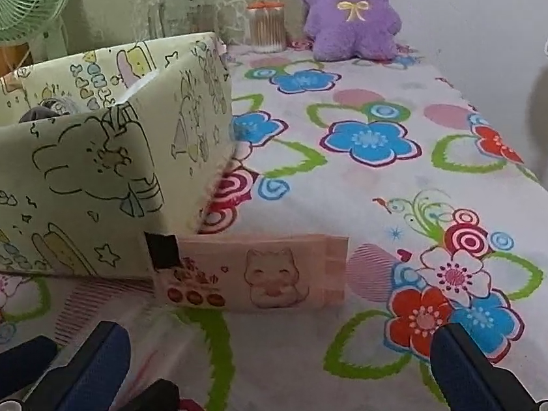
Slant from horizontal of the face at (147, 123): 86 deg
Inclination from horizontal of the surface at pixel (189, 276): 84 deg
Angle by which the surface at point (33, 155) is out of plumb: 6 deg
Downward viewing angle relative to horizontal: 35 deg
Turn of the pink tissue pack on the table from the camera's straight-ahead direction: 81 deg
